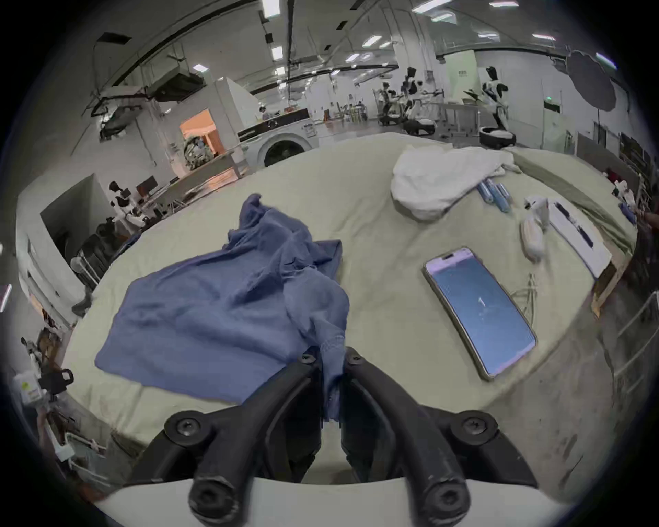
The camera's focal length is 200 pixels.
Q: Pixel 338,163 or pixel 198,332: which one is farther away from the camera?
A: pixel 338,163
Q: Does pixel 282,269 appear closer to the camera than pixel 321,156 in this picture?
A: yes
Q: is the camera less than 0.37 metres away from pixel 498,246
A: yes
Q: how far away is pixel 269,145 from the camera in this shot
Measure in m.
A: 1.29 metres
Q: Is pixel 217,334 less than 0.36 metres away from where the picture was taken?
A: yes
